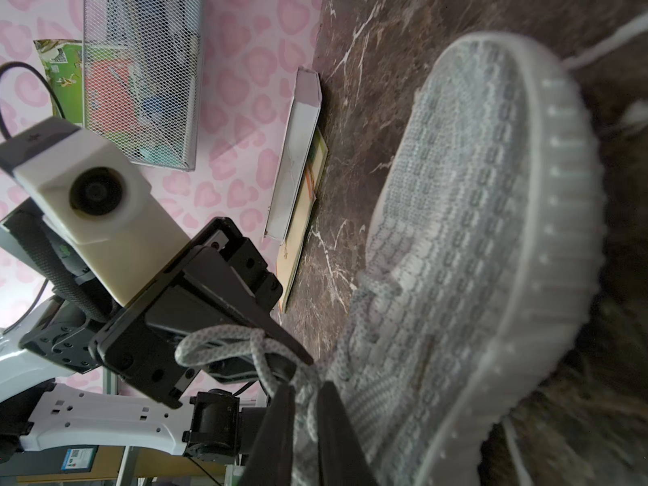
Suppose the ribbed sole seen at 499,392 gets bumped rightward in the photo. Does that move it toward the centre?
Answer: No.
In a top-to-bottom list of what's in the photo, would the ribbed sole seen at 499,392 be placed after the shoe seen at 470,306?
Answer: Yes.
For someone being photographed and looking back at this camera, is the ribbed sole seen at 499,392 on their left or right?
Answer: Left.
